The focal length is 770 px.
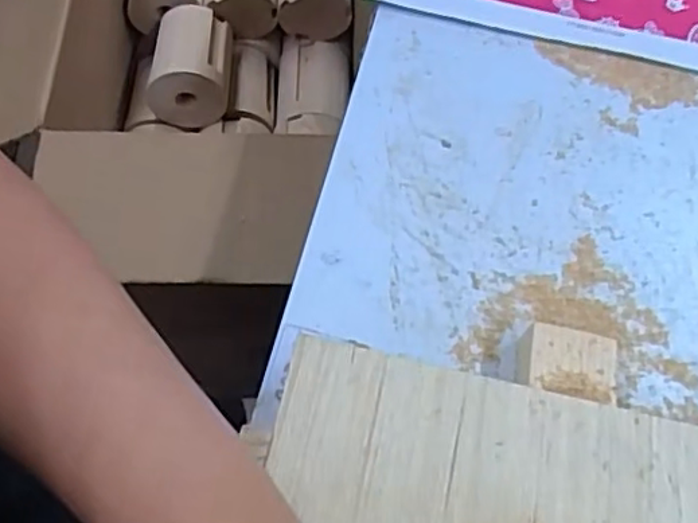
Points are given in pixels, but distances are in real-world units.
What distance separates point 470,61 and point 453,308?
15.3 cm

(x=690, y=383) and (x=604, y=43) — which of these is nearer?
(x=690, y=383)

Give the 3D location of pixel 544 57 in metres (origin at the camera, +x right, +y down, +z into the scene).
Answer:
(0.114, -0.121, 0.447)

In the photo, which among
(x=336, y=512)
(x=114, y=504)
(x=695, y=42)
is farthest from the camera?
(x=695, y=42)

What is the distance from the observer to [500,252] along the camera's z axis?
1.271ft

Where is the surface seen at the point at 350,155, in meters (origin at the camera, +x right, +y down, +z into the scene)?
(0.000, -0.058, 0.407)

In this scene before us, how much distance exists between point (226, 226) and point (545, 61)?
0.729 feet

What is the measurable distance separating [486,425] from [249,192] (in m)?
0.250

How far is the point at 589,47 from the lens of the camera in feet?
1.476

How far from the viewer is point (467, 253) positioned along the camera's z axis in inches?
15.17

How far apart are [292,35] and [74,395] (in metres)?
0.637

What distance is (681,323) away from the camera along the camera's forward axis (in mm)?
381

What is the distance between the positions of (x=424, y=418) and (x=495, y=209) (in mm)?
127

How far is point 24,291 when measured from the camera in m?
0.254

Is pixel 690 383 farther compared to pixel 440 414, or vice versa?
pixel 690 383

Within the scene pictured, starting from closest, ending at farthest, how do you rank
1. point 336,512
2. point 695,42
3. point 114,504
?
point 114,504, point 336,512, point 695,42

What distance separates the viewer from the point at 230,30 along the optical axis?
2.625 feet

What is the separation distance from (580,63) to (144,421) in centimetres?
32.7

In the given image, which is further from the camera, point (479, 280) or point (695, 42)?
point (695, 42)

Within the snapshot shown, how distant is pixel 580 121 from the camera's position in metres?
0.428

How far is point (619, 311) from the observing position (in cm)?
38.1

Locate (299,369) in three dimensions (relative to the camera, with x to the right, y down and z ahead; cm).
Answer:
(-2.1, 4.3, 32.3)

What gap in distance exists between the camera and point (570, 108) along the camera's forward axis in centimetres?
43.2
